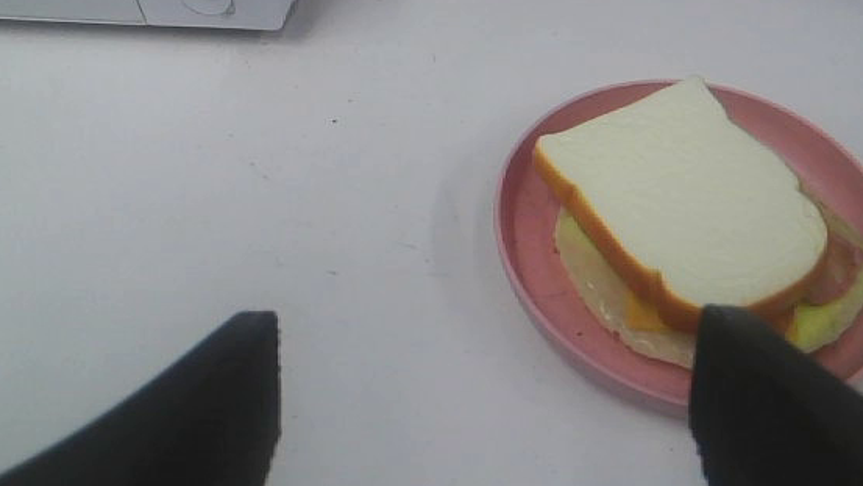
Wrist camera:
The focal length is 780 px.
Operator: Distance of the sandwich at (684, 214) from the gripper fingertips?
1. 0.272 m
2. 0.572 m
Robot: 1.
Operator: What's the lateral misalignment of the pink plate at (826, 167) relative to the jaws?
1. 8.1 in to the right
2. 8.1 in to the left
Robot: 1.
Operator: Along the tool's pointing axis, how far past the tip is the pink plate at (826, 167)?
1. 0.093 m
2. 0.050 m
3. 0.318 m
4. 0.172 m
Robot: 3.
